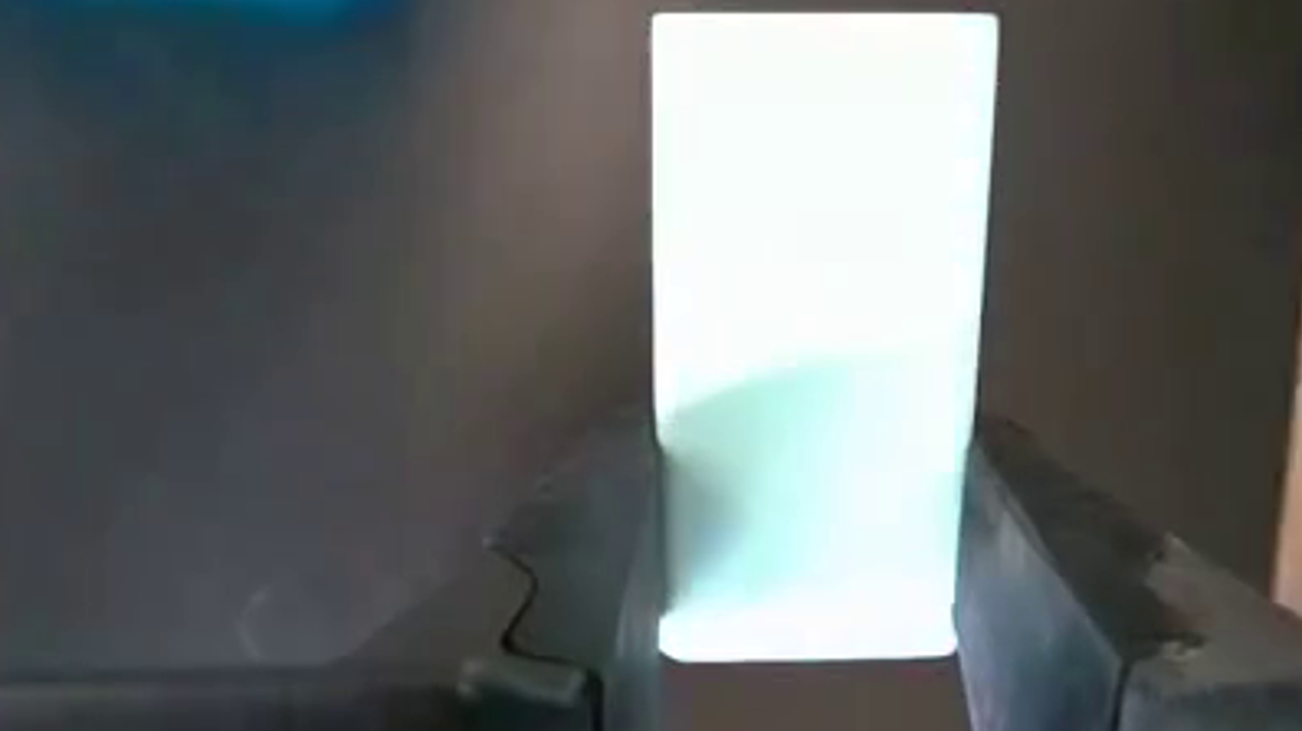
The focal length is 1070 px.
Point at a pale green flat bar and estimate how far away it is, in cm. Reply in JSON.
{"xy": [821, 326], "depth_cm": 9.2}
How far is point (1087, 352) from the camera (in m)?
0.217
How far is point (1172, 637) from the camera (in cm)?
6.4
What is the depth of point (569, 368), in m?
0.205
